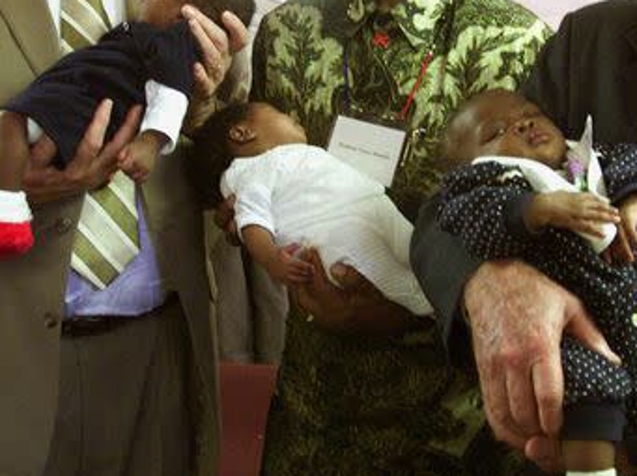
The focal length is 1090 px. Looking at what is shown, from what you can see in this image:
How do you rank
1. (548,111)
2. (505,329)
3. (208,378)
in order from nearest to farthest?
(505,329) → (548,111) → (208,378)

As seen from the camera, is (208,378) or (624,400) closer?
(624,400)

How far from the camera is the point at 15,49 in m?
1.88

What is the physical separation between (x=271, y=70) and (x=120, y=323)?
1.86ft

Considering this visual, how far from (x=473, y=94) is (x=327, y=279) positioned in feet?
1.41

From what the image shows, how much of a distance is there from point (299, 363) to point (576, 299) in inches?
29.8

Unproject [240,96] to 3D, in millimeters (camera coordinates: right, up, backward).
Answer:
(-166, 301, -2318)

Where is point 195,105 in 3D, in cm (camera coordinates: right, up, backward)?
(-24, 26, -214)

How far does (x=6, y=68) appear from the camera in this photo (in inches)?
73.4

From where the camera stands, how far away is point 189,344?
2075mm

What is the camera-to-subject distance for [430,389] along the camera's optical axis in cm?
195

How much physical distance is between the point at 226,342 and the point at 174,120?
160 cm

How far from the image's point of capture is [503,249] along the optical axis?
1462 millimetres

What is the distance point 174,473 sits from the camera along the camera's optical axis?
208cm

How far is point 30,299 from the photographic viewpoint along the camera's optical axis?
1.86 m

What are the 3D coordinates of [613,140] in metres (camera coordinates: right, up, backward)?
(0.45, 0.15, -1.63)

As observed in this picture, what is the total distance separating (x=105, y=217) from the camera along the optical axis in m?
1.96

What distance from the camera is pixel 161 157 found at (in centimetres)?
205

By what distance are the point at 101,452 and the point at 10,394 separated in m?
0.20

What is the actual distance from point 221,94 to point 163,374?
62 centimetres

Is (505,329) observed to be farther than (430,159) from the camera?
No

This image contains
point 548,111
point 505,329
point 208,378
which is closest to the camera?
point 505,329
